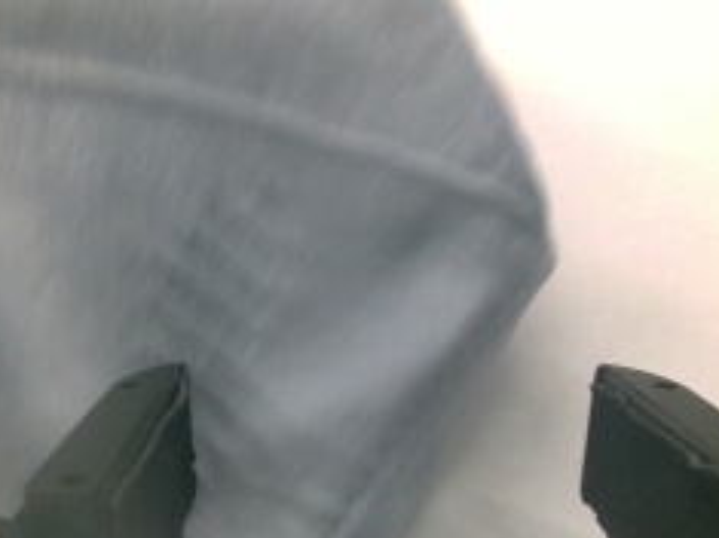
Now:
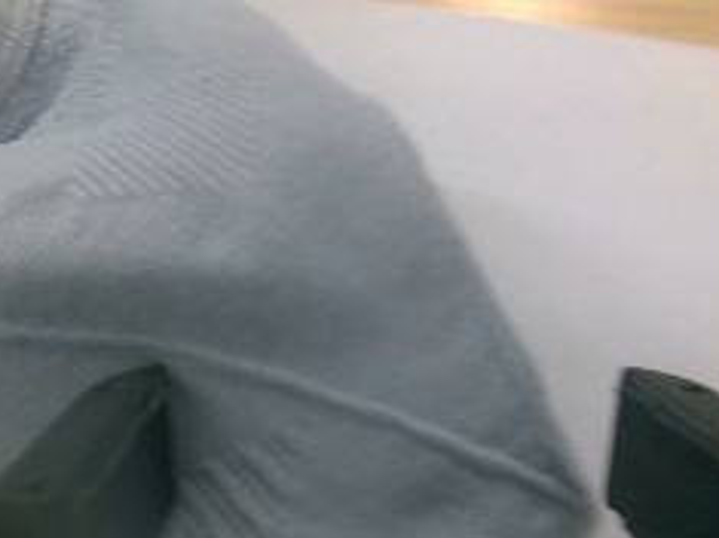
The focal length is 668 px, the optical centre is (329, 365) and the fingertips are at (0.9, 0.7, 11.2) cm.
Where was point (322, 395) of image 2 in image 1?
[316, 135]
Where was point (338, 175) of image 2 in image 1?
out of view
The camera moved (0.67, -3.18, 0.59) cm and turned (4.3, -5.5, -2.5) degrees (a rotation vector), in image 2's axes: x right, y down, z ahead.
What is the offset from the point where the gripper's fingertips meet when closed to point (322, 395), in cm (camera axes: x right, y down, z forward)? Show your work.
In image 1: (316, 135)
Lens distortion: small
With the camera's turn undone = (316, 135) rotated by (-4.3, 5.5, 2.5) degrees = (389, 190)
Shift in y = 190 - 395 = -205 px
Pixels from centre = 190 - 365 = -175 px
Depth = (focal length * move down - pixels from centre * move ahead) / shift = (668 * (-3.18) - (-175) * 0.59) / (-205) = (-2124.24 - (-103.25)) / (-205) = -2020.99 / (-205) = 9.9 cm
Right of the camera = (x - centre x) * depth / focal length = (322 - 329) * 9.9 / 668 = -0.1 cm
Down from the camera = (y - centre y) * depth / focal length = (395 - 365) * 9.9 / 668 = 0.4 cm
From the fingertips = (right, down, depth) - fingertips = (-0.1, 0.4, 9.9) - (0.9, 0.7, 11.2) = (-1.0, -0.3, -1.3) cm
Is that point where the fingertips would close? yes
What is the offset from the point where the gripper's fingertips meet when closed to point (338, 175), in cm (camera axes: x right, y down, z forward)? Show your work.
In image 1: out of view, so can't triangulate
Estimated depth ~ 11.0 cm
Right of the camera = (x - centre x) * depth / focal length = (338 - 329) * 11.0 / 668 = 0.1 cm
Down from the camera = (y - centre y) * depth / focal length = (175 - 365) * 11.0 / 668 = -3.1 cm
From the fingertips = (right, down, depth) - fingertips = (0.1, -3.1, 11.0) - (0.9, 0.7, 11.2) = (-0.8, -3.8, -0.2) cm
Is that point where the fingertips would close? no
